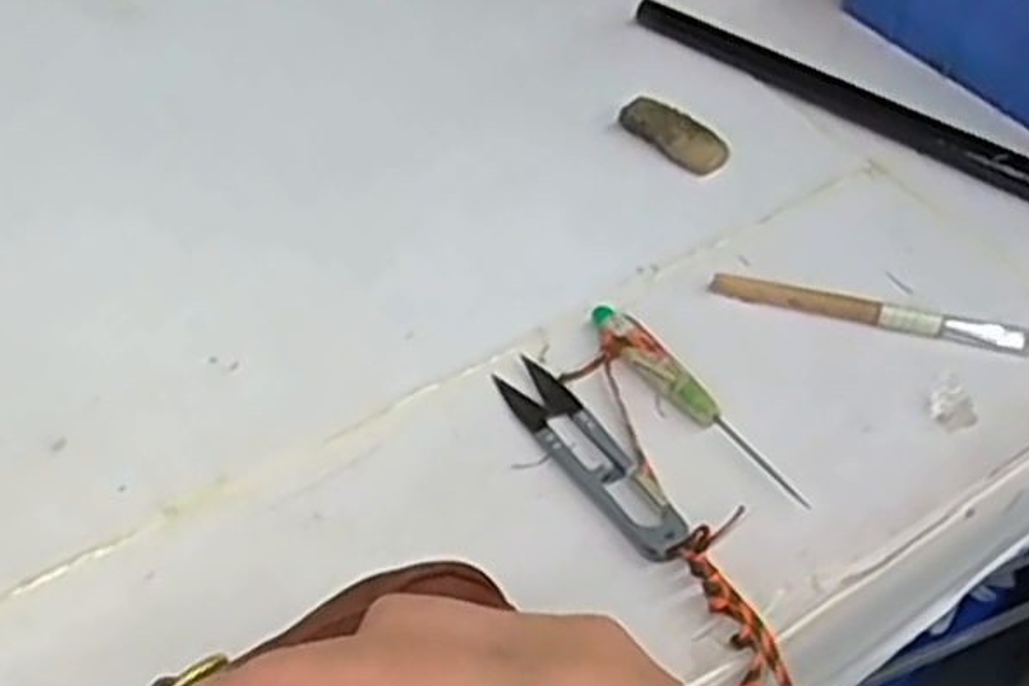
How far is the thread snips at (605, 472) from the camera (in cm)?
42.6
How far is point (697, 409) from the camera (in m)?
0.43
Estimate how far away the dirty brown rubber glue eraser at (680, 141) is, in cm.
53.8
